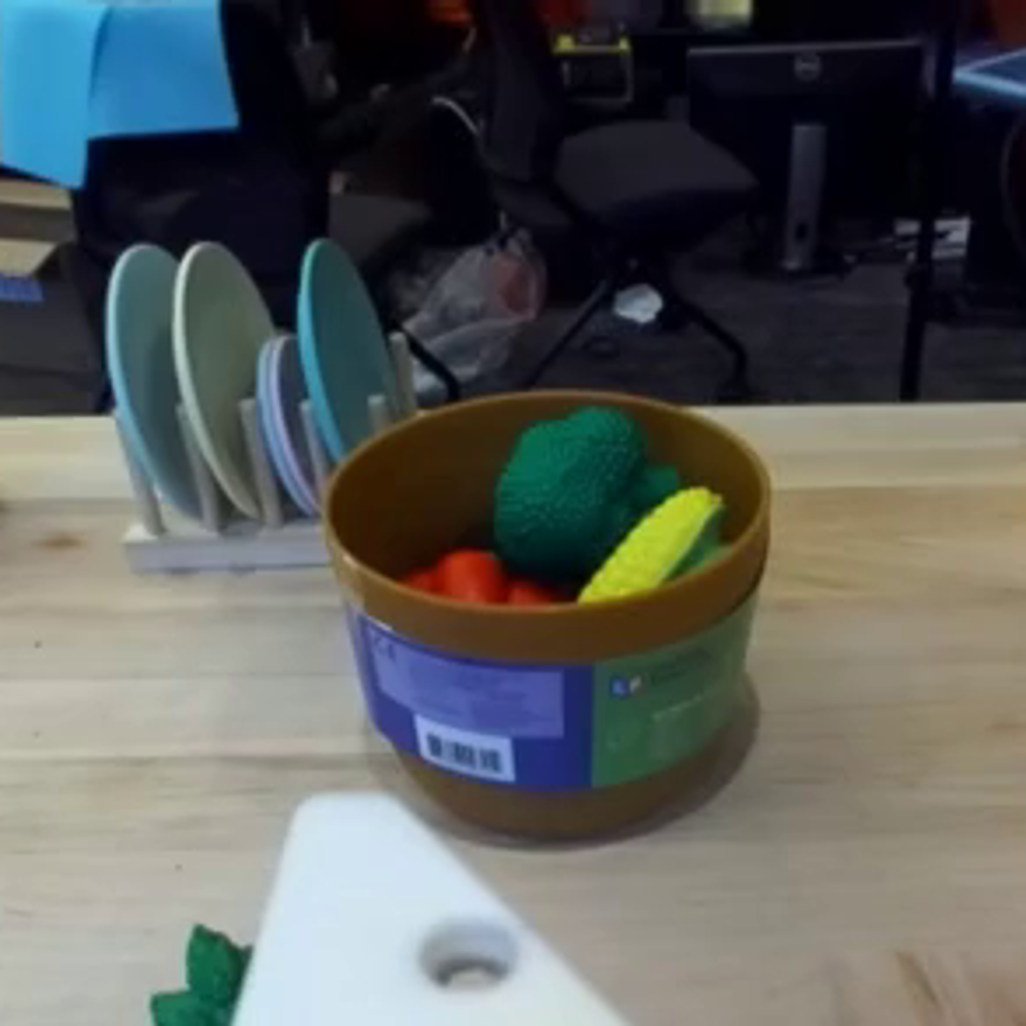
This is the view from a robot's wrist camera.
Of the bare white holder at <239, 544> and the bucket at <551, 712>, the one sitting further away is the bare white holder.
